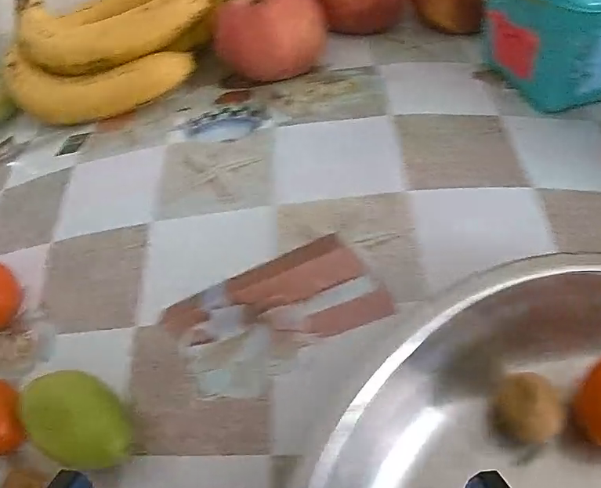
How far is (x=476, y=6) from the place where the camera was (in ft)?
1.00

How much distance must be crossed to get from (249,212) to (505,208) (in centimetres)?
12.7

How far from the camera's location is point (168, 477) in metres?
0.17

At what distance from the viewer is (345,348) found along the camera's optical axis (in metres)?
0.19

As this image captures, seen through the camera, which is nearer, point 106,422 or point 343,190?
point 106,422

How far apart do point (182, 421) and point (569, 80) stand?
0.908 feet

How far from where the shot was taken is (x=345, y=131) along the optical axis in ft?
0.89

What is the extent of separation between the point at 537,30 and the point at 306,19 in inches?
5.40

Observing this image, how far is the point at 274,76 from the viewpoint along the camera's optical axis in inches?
11.93

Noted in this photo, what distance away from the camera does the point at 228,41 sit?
28.9 cm

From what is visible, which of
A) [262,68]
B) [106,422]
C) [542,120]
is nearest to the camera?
[106,422]

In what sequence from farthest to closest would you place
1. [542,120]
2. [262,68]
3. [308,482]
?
[262,68] → [542,120] → [308,482]

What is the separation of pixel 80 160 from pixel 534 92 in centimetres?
29.3

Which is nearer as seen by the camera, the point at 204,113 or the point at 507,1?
the point at 507,1

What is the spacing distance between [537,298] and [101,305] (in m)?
0.20

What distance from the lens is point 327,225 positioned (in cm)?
23.1

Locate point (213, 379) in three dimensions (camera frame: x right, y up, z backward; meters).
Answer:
(-0.036, -0.056, -0.193)

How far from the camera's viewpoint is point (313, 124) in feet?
0.91

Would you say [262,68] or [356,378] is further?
[262,68]

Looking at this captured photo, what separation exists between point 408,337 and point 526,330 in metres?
0.05

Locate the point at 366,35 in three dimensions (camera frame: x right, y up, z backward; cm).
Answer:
(5.0, 16.1, -34.2)

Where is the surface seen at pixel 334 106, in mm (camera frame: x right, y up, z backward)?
(21, 85, -286)

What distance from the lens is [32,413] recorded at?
0.16 m
